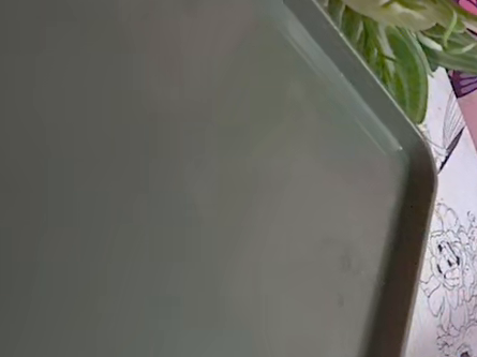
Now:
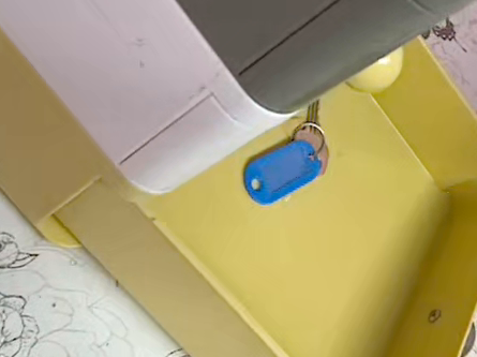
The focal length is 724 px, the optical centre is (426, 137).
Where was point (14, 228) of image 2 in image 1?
out of view
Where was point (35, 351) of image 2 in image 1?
out of view
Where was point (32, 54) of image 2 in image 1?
out of view
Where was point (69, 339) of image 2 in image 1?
out of view
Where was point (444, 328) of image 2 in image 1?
out of view
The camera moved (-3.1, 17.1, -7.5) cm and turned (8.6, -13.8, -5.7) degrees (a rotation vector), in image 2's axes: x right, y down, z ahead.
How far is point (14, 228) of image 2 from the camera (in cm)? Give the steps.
Match in image 1: out of view, so can't triangulate
Estimated depth: about 27.7 cm
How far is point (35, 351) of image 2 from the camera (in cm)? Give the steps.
Match in image 1: out of view, so can't triangulate
Estimated depth: about 26.9 cm
